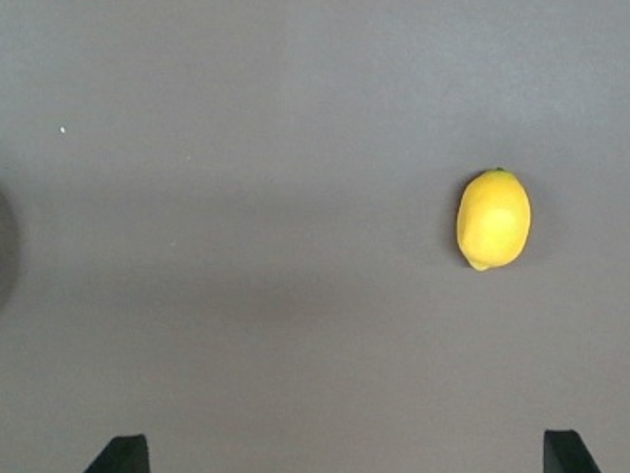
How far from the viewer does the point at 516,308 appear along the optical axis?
630mm

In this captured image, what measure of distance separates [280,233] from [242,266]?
48mm

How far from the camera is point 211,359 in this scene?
66.7 cm

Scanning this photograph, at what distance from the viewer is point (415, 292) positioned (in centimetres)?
63.7

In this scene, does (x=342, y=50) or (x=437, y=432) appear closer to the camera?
(x=342, y=50)

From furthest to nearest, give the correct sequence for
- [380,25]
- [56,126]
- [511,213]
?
[56,126]
[380,25]
[511,213]

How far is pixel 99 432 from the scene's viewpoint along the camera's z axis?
690mm

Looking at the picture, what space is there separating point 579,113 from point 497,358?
247 millimetres

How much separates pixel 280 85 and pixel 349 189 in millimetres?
114

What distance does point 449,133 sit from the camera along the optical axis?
1.994 feet

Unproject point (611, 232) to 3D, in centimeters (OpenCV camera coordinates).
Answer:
(28.2, -0.4, 60.8)

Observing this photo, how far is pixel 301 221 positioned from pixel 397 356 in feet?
0.526

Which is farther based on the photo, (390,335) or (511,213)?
(390,335)

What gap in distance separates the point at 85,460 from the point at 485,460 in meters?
0.396

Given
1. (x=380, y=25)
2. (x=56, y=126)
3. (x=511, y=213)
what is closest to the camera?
(x=511, y=213)

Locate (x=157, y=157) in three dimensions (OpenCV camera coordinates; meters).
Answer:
(-0.144, -0.074, 0.638)

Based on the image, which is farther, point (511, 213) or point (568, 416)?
point (568, 416)

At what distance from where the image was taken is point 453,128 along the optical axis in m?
0.607

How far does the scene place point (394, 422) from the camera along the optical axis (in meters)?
0.661

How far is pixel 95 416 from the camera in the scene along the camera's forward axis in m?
0.688

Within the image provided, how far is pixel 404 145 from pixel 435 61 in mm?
83

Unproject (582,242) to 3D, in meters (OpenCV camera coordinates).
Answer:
(0.254, 0.006, 0.613)

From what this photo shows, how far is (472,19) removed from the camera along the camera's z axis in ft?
1.929
